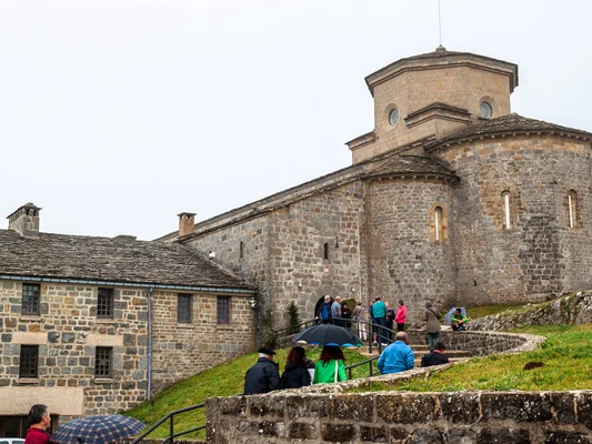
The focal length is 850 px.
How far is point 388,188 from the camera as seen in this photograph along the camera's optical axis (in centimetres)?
3438

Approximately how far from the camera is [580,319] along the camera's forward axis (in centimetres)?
2337

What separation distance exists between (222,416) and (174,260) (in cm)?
2413

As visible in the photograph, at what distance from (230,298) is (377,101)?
46.8ft

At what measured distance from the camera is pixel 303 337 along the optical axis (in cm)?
1697

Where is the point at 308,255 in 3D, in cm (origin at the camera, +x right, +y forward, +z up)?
(48, 3303, -132)

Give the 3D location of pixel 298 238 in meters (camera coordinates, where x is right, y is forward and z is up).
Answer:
(0.09, 32.85, -0.63)

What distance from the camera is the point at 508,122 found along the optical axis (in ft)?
114

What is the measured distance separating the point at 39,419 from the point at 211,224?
37.6 meters

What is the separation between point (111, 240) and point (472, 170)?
15.2m

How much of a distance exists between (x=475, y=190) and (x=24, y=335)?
18145 millimetres

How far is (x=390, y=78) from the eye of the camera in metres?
40.6

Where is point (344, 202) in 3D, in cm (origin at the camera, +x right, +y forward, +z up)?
(198, 3422, 79)

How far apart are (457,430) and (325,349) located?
574 cm

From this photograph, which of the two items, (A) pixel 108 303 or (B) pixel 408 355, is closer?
(B) pixel 408 355

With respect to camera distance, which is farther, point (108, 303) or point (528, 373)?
point (108, 303)

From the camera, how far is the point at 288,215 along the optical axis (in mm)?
32728

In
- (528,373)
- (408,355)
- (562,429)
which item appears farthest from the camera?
(408,355)

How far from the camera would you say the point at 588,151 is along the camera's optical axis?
115 ft

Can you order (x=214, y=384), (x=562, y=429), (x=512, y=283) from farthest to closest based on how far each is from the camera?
(x=512, y=283) > (x=214, y=384) > (x=562, y=429)

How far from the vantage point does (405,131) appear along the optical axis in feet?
130

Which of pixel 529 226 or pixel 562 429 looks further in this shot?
pixel 529 226

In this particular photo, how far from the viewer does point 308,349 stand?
27950mm
